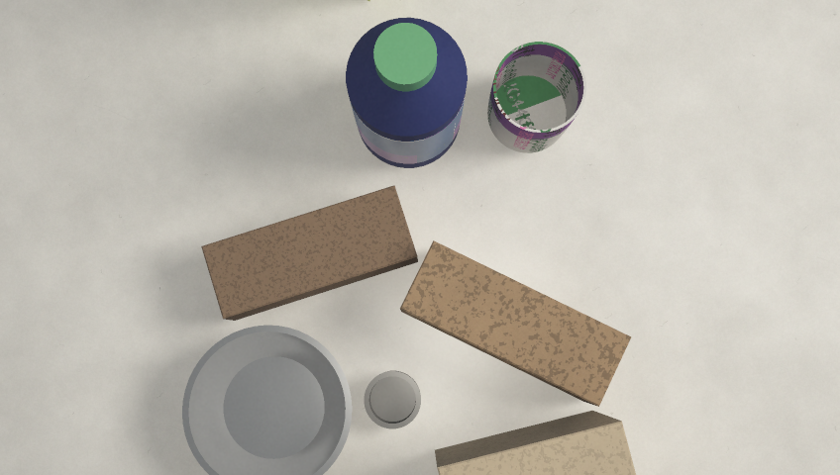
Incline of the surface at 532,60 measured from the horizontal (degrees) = 89°
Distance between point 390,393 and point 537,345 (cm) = 9.8 centimeters
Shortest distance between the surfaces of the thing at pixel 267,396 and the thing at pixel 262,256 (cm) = 0.8 centimeters
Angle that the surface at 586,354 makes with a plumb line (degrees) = 90°
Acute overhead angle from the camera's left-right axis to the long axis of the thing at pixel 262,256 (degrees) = 18°
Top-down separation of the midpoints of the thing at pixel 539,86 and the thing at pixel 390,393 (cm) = 18.8 centimeters
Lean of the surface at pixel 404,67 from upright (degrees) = 90°
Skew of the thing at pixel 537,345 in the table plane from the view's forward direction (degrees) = 64°
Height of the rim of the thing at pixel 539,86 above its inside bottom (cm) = 5.9 centimeters
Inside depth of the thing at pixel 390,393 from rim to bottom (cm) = 1.4 centimeters
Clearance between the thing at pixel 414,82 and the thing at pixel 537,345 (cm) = 5.0 centimeters
